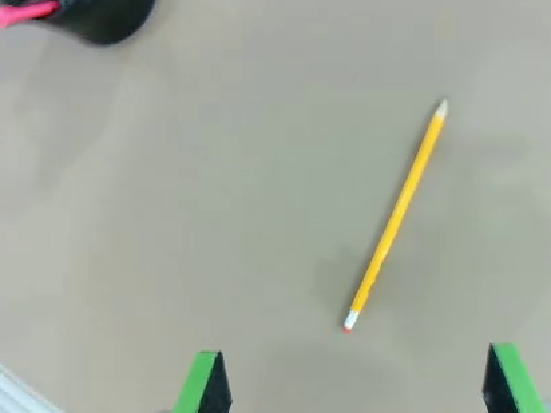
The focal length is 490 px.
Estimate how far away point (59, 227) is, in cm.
33.8
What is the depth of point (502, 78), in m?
0.332
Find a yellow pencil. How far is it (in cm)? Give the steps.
Position in the image: (395, 214)
Opposite edges: (347, 330), (446, 102)
Apparent span = sqrt((446 - 347)**2 + (330 - 102)**2) = 249 px
Real span ~ 17.9 cm
Distance from the camera = focal length * real span / apparent span = 490 * 17.9 / 249 = 35.2 cm
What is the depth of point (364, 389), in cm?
36.8
